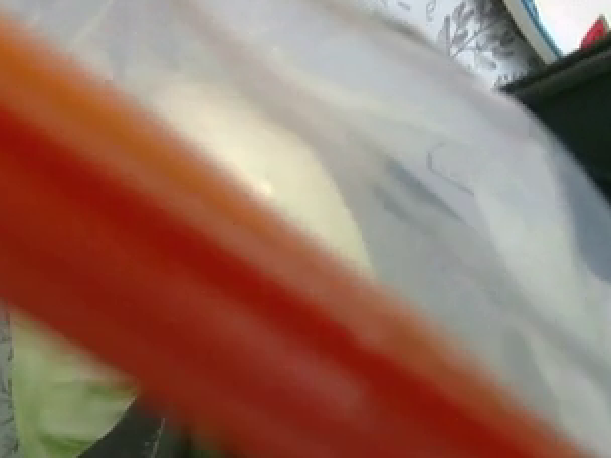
Input: From the camera, how far is the spot at [151, 412] (mm)?
Output: 115 millimeters.
Input: From the camera, how far is the spot at [491, 5] (mm)?
Output: 392 millimeters.
Input: From the camera, how far is the spot at [555, 191] (mm)?
Output: 209 millimeters.
Input: From the camera, how far is the spot at [535, 175] (mm)?
Output: 210 millimeters.
